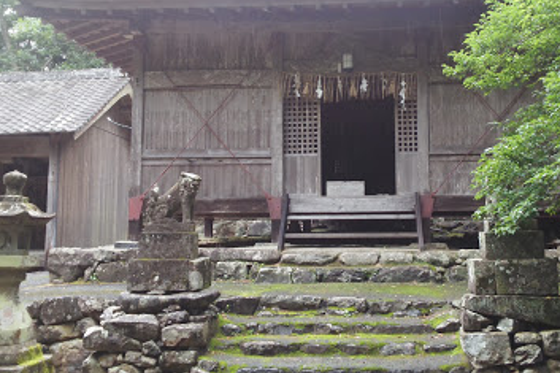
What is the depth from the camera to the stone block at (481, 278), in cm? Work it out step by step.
Edge pixels: (481, 258), (481, 295)
Physical size across the view ≈ 37.6 cm
Size in pixels = 295 − 258 = 37 px
Focal length ≈ 520 px
Distance = focal length × physical size ÷ size in pixels = 520 × 37.6 ÷ 37 = 528.4 cm
